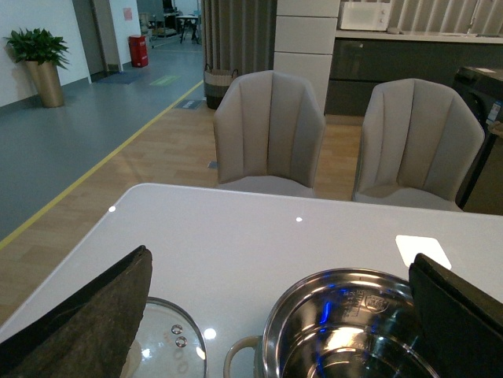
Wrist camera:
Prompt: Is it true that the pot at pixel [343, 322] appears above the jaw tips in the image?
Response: no

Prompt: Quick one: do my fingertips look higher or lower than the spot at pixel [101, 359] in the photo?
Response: higher

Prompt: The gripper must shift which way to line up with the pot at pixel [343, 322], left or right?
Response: right

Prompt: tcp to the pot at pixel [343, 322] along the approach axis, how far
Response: about 18.7 centimetres

